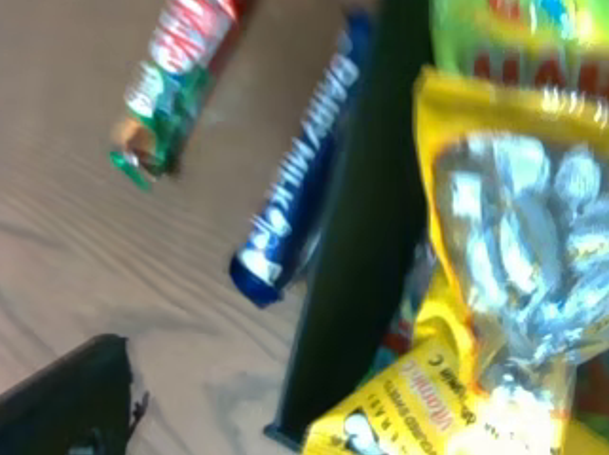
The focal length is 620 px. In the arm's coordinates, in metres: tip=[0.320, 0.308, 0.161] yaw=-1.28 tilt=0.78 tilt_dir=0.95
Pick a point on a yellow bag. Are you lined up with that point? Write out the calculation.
Yellow bag: at (458, 425)
Going straight down, the gripper lands at: (540, 324)
Error right in the image ≈ -0.025 m
Error up in the image ≈ -0.030 m
Image right, in the arm's axes = (cos(yaw), sin(yaw)) = (cos(-1.28), sin(-1.28)) = (0.287, -0.958)
Image up, in the arm's axes = (-sin(yaw), cos(yaw)) = (0.958, 0.287)
Move = error right × image right + error up × image up = -0.025 × (0.287, -0.958) + (-0.030) × (0.958, 0.287) = (-0.036, 0.015) m
Target = tip + move = (0.320, 0.308) + (-0.036, 0.015) = (0.284, 0.323) m
Distance to move = √((-0.036)² + 0.015²) = 0.039 m
Lined up (within 0.02 m)? 0.039 ≥ 0.02, so no
